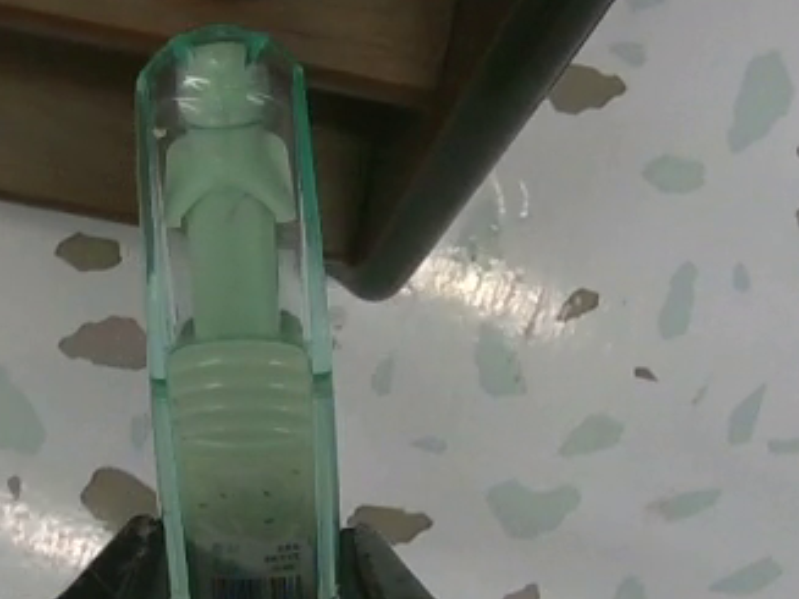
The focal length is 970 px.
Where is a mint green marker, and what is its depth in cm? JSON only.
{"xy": [230, 211], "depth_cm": 11.4}
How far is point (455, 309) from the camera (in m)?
0.219
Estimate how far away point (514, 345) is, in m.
0.221
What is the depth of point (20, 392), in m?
0.216
